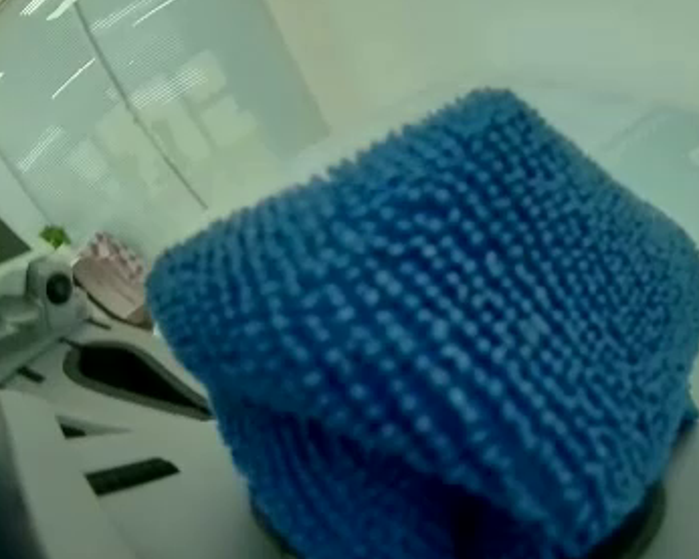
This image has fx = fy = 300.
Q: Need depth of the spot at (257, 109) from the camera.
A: 1.73 m
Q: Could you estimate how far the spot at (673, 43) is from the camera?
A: 0.12 m
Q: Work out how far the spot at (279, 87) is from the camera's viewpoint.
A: 1.70 m
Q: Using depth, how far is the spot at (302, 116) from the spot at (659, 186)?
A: 2.00 m
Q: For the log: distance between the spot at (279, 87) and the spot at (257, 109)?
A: 0.19 m
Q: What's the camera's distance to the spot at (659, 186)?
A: 0.14 m
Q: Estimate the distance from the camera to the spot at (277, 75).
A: 1.65 m
